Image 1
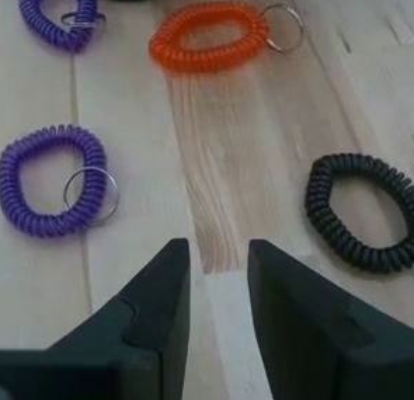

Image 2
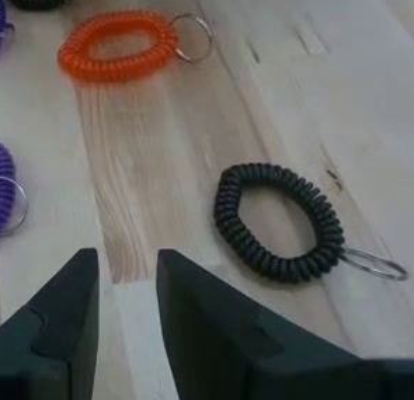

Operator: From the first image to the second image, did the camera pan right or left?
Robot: Right.
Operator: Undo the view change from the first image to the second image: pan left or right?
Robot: Left.
